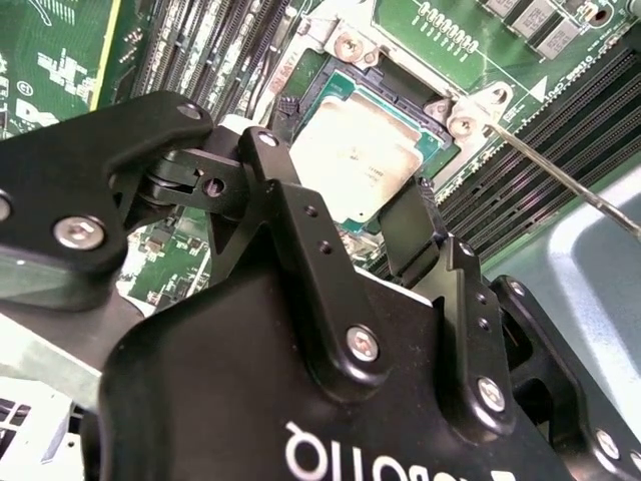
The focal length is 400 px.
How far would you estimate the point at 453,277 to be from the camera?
0.108 m

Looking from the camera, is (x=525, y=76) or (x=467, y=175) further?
(x=467, y=175)

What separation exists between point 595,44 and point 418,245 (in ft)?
0.261

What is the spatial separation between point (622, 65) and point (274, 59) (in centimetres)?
10.5

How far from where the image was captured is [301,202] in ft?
0.301

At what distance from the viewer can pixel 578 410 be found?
9.4cm

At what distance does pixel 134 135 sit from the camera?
86 millimetres

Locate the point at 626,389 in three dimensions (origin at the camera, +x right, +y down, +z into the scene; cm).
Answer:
(9.6, 4.7, 12.2)

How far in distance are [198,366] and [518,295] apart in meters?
0.102

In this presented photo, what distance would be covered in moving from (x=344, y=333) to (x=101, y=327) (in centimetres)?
4.0

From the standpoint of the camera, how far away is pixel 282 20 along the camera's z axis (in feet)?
0.386

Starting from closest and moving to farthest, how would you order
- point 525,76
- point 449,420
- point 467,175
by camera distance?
point 449,420 → point 525,76 → point 467,175

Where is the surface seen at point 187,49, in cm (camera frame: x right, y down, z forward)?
(-4.1, -6.0, 12.5)

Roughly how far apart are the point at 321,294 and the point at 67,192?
4.7 centimetres

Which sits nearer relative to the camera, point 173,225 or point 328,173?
point 328,173

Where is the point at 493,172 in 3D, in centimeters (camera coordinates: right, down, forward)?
(6.4, -2.4, 14.6)

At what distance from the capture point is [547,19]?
111 mm

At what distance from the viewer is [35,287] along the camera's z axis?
0.059 meters

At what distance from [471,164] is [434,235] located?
37 mm

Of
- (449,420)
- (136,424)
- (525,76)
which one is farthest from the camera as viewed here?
(525,76)

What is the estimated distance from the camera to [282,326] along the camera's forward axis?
0.073m

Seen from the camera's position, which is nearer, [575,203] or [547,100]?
[547,100]

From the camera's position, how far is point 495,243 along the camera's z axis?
17.2cm
